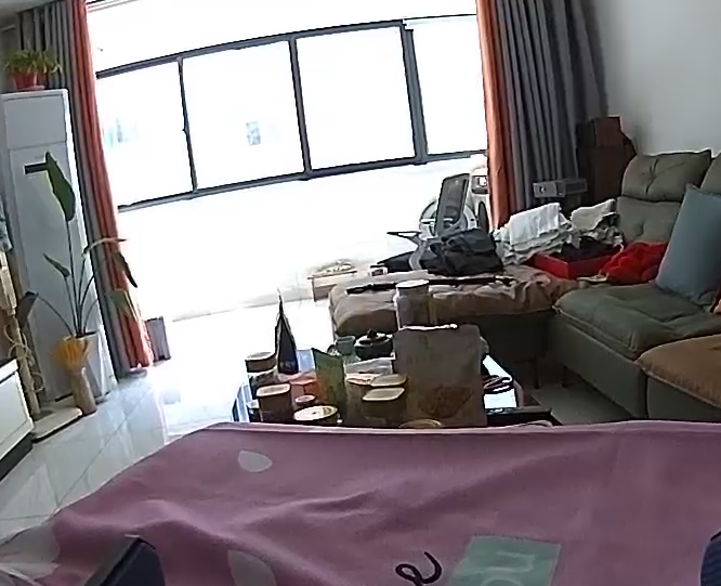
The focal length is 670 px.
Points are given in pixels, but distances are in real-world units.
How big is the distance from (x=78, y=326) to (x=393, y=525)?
3146mm

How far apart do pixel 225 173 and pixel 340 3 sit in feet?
4.763

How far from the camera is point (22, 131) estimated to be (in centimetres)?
296.4

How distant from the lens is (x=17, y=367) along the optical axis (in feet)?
9.036

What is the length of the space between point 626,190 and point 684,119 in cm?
42.3

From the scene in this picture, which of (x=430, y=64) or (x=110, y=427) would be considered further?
(x=430, y=64)

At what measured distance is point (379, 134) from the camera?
474.8 centimetres

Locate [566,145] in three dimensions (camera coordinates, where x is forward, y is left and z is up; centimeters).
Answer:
(344.0, -109.9, 81.5)

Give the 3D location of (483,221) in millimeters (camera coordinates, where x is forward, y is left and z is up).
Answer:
(3613, -669, 397)

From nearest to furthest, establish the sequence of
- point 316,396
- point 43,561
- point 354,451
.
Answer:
1. point 43,561
2. point 354,451
3. point 316,396

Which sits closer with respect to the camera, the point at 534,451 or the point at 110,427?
the point at 534,451

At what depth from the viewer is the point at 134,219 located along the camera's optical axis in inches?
182.21

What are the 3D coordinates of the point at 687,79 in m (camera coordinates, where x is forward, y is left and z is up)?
(2.520, -1.375, 0.953)

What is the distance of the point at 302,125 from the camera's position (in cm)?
468.9

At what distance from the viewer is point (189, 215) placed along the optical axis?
4.686 metres

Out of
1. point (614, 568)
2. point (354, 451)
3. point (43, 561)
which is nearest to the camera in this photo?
point (614, 568)

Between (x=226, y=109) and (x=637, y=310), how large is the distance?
3591 millimetres

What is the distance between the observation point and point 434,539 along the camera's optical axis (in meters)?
0.306

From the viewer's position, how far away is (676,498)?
0.298m

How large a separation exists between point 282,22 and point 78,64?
5.144 ft

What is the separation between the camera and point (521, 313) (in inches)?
89.81

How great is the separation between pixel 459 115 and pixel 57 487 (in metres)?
3.682

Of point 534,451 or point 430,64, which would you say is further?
point 430,64
